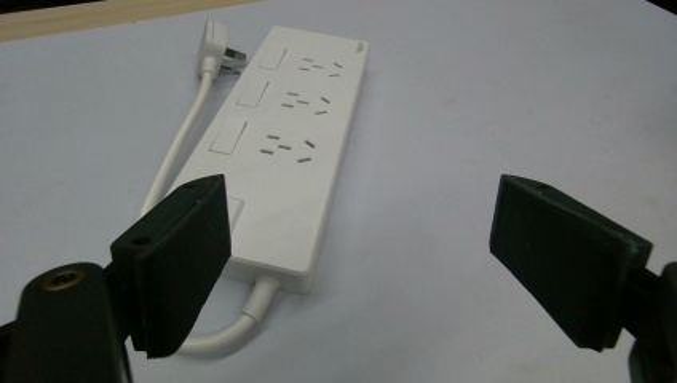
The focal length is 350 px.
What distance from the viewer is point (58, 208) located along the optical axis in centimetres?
20.3

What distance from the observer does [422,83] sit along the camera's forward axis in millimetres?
300

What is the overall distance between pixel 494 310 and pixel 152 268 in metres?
0.176

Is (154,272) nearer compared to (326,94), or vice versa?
(154,272)

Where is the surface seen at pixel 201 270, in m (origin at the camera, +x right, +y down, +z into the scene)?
(-0.034, 0.019, 0.085)

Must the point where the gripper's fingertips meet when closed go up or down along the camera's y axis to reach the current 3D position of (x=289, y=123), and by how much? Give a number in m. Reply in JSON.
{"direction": "up", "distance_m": 0.046}

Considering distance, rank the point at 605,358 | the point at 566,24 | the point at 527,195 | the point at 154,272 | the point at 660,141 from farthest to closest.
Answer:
the point at 566,24, the point at 660,141, the point at 605,358, the point at 527,195, the point at 154,272

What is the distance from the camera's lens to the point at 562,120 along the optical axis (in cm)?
28.8

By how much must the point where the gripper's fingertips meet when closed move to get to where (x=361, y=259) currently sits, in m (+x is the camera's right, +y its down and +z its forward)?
(0.003, 0.037, 0.086)

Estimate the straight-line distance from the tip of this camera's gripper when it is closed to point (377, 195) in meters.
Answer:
0.114

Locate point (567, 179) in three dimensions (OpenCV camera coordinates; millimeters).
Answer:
(165, -9, 247)

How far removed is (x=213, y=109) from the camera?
10.38 inches

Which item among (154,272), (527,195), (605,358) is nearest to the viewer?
(154,272)

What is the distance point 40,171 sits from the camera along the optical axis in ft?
0.710

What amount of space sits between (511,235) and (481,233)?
127mm

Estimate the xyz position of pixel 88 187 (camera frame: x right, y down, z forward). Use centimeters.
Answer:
(-15.5, -0.3, 21.3)

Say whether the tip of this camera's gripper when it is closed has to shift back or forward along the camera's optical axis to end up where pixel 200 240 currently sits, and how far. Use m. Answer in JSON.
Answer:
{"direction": "back", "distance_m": 0.028}

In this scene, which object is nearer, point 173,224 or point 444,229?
point 173,224

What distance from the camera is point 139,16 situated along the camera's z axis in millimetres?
367

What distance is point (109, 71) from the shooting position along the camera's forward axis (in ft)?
0.918

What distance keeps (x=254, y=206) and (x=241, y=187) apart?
0.015 metres

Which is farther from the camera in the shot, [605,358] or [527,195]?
[605,358]

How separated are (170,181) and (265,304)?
0.106 m

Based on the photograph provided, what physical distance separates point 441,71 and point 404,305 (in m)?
0.222

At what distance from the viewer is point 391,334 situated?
17.5cm

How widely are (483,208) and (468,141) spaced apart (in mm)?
61

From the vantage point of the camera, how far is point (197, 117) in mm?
238
